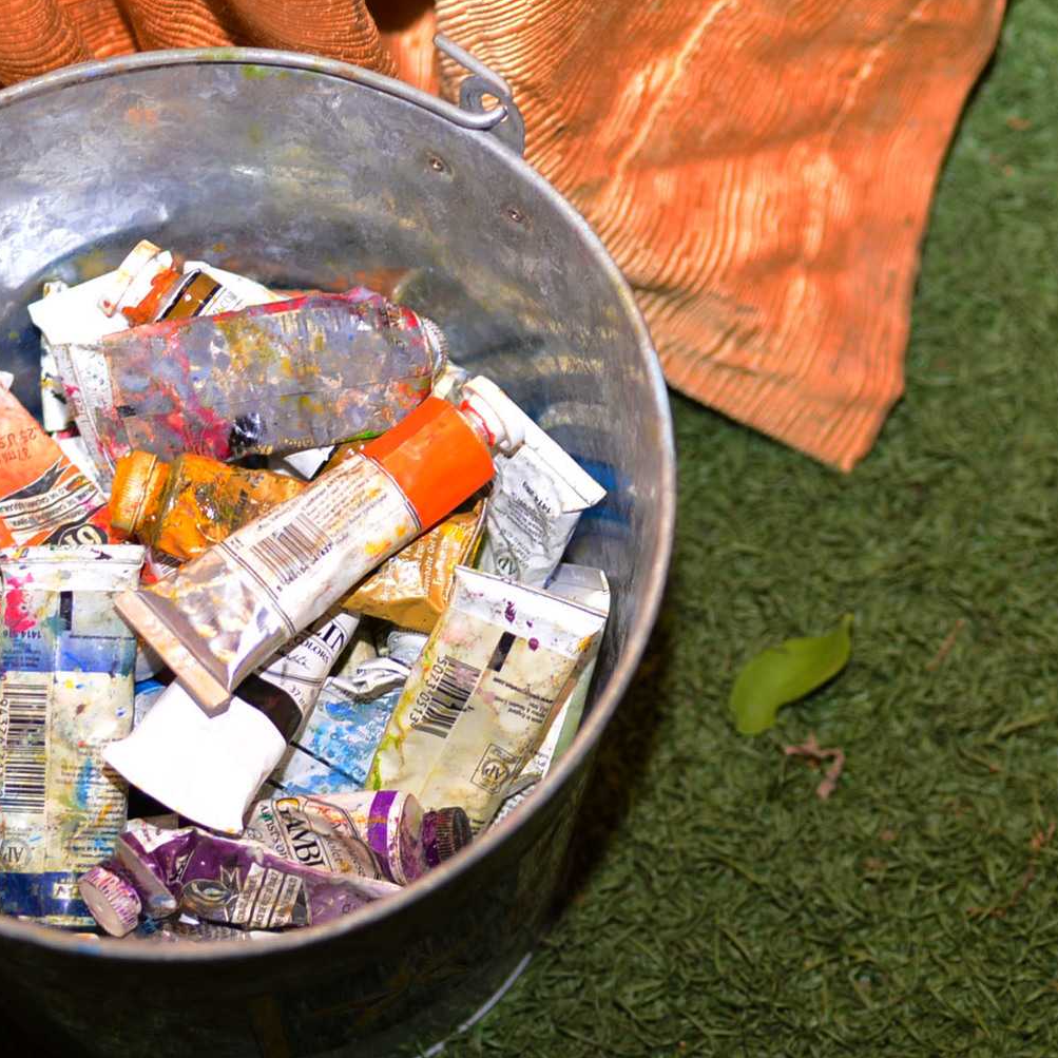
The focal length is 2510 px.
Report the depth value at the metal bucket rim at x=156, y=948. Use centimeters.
66.9 centimeters
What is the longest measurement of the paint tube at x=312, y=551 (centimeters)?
12.6 centimeters
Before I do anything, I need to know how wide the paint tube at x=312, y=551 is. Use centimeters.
3.4 centimeters
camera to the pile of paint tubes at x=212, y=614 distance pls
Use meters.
0.768 meters
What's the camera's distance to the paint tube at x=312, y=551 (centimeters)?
78.4 centimeters
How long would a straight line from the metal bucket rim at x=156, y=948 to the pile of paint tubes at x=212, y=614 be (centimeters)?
13.3 centimeters
